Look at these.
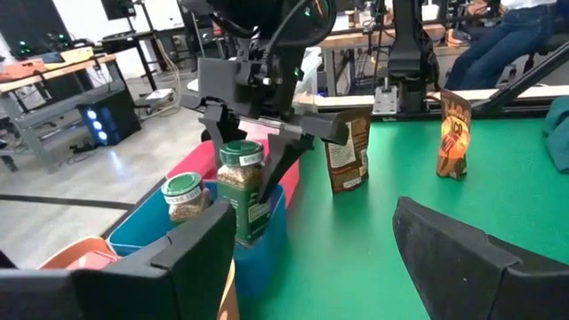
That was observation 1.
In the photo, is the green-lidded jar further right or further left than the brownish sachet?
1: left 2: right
1: left
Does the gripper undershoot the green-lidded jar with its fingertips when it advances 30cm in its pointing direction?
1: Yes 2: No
2: No
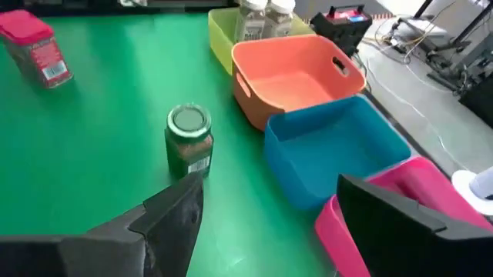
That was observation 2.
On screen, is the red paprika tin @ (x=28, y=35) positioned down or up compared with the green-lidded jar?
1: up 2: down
1: up
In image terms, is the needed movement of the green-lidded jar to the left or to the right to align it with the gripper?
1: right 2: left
1: right
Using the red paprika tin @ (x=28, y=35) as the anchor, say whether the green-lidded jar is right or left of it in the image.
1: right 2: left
1: right
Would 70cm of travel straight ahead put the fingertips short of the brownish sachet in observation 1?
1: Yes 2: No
2: No
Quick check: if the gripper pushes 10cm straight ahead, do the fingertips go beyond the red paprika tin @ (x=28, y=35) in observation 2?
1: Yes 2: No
2: No
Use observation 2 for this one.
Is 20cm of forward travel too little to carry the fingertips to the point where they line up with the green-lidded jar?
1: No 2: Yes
1: No
